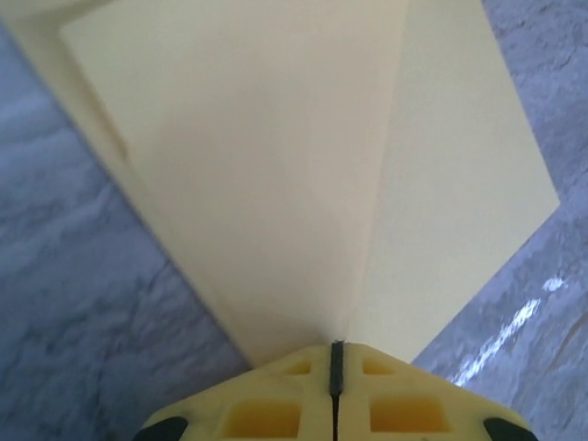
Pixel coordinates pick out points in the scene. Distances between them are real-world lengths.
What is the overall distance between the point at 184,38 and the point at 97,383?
6.0 centimetres

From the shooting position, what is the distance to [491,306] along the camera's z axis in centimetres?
11.7

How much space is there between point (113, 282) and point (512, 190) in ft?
0.322

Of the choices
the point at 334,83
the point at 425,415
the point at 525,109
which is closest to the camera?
the point at 425,415

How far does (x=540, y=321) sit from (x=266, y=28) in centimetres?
10.8

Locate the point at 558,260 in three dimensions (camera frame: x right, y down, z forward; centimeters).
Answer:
(7.7, 1.2, 12.8)

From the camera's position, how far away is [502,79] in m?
0.113

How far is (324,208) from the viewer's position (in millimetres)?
94

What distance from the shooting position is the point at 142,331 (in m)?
0.081

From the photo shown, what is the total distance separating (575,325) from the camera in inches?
5.24

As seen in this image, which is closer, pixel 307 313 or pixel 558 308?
pixel 307 313

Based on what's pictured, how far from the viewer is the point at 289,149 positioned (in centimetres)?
8.9

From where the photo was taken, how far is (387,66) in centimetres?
9.8

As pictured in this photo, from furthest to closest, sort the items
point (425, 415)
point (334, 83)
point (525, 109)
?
point (525, 109), point (334, 83), point (425, 415)

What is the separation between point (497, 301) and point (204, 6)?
3.90 inches

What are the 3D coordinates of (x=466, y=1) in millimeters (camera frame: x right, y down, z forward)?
(42, -53, 106)

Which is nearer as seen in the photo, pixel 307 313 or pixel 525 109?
pixel 307 313

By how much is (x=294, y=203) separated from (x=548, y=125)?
81 millimetres

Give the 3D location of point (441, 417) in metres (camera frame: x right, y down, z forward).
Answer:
(0.022, 0.029, 0.066)

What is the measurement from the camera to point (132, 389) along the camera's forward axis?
81 mm

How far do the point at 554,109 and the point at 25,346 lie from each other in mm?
135

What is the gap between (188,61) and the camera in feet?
0.262

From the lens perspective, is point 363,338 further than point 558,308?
No
